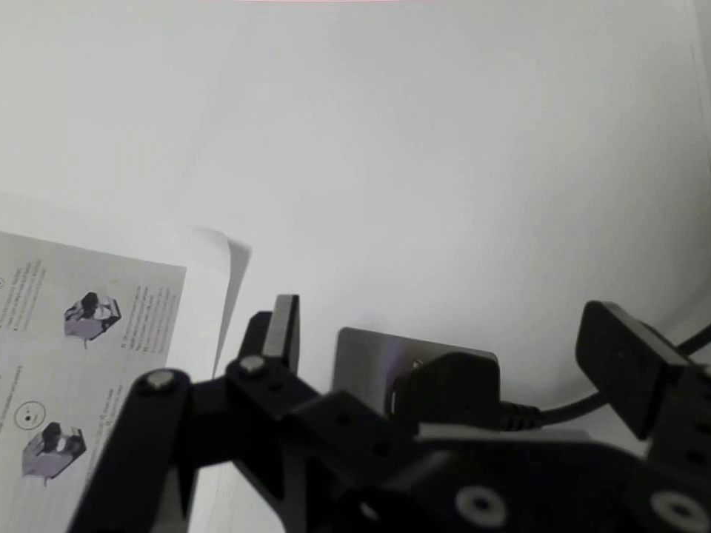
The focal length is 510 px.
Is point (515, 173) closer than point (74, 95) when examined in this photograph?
No

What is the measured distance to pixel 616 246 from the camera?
0.322 metres

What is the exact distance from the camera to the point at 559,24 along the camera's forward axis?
0.372 m

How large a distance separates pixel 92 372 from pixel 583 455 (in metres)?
0.195

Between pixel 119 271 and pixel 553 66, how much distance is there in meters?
0.308

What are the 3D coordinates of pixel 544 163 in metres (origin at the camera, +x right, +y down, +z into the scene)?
(0.118, -0.064, 0.327)

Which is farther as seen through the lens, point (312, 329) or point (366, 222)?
point (366, 222)

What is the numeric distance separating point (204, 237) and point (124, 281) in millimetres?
42

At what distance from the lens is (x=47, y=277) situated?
0.217m

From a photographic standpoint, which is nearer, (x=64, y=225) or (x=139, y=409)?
(x=139, y=409)

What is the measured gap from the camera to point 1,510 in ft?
0.611

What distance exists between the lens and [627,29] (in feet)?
1.277

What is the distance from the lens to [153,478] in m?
0.081

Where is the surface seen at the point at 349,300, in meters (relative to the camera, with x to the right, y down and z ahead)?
(-0.004, 0.018, 0.259)

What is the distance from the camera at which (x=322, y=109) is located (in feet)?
0.955

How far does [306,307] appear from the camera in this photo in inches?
9.88

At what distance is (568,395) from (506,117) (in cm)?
17.3

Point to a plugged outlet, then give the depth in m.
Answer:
(366, 363), 0.251 m
